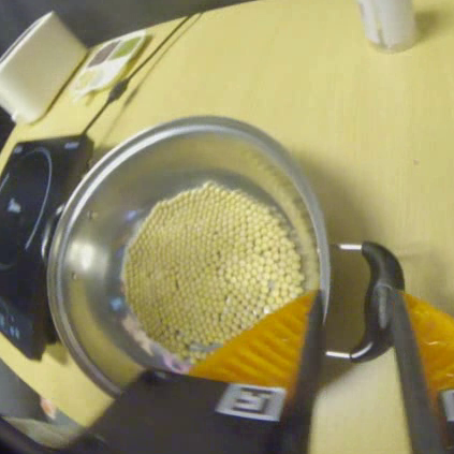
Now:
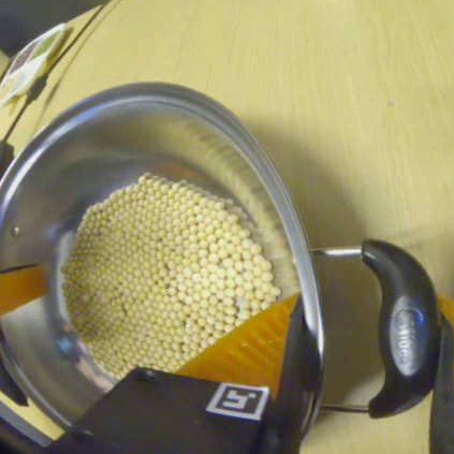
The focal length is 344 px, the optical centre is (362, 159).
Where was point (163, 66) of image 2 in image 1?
[233, 94]
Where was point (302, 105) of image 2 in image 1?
[345, 151]
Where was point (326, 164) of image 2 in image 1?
[356, 203]
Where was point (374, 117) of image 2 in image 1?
[401, 169]
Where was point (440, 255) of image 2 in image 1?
[428, 287]
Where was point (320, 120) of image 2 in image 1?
[358, 166]
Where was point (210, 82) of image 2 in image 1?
[273, 117]
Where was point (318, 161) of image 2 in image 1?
[350, 199]
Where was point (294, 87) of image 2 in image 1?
[342, 134]
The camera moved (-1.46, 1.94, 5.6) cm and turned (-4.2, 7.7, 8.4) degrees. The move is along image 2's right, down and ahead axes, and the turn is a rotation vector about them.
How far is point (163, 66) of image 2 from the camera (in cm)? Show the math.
In image 1: (233, 94)
Lens distortion: too large to triangulate
Depth by eye ≈ 29.2 cm
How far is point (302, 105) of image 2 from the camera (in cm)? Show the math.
In image 1: (345, 151)
Lens distortion: too large to triangulate
Depth by eye ≈ 24.5 cm
